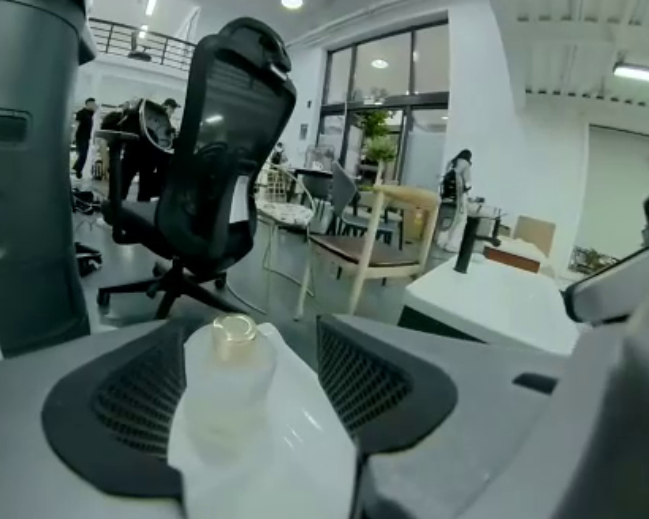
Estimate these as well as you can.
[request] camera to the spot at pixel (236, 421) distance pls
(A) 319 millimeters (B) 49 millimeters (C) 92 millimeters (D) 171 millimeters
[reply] (D)
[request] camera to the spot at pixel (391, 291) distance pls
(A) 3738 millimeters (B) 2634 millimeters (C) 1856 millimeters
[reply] (C)
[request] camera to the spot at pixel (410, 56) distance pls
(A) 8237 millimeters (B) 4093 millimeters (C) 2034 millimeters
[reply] (B)
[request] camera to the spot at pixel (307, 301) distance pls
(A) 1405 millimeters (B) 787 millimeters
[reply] (A)
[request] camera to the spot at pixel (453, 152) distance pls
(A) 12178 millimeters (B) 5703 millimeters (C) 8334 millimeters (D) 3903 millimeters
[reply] (D)
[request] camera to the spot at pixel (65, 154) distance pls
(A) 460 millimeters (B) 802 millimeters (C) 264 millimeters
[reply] (C)
